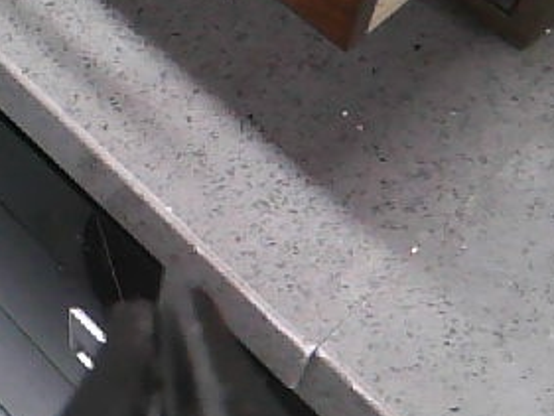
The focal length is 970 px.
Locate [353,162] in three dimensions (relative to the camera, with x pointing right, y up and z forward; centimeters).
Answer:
(3.0, 1.8, 39.5)

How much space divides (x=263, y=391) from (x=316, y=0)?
19.9cm

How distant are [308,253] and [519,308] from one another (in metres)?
0.078

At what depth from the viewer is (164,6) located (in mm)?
419

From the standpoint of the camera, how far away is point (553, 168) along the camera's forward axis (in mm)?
408

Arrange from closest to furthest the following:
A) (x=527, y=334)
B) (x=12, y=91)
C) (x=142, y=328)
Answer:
1. (x=142, y=328)
2. (x=527, y=334)
3. (x=12, y=91)

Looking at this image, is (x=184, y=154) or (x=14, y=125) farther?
(x=14, y=125)

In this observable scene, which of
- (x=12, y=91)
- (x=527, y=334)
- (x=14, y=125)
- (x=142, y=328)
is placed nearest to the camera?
(x=142, y=328)

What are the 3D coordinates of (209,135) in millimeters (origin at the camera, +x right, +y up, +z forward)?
(-27, 29, 391)

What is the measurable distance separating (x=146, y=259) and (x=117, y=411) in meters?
0.350

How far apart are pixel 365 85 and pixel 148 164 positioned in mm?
100

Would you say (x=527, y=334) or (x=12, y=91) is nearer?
(x=527, y=334)

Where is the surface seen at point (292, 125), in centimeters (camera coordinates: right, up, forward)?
(0.7, 3.4, 39.9)

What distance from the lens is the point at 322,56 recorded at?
419 mm

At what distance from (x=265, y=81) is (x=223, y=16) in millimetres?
38

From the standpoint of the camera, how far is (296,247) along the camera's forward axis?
0.373 metres

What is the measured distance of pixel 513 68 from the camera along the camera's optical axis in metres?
0.431

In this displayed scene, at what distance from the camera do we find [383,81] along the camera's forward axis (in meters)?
0.417

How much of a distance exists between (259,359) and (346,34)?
162 millimetres

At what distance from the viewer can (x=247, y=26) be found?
420 mm

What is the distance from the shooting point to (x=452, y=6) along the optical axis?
443 mm

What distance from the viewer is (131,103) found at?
15.44 inches
